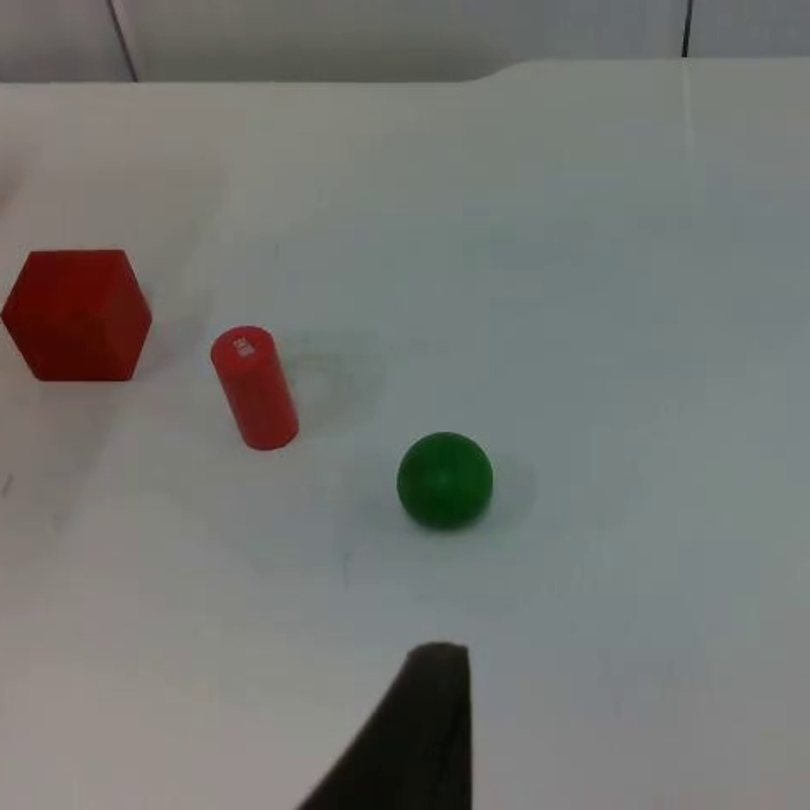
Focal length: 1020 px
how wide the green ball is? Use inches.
1.7 inches
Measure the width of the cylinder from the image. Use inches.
1.1 inches
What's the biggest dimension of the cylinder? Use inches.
2.6 inches
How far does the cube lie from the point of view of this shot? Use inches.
19.9 inches
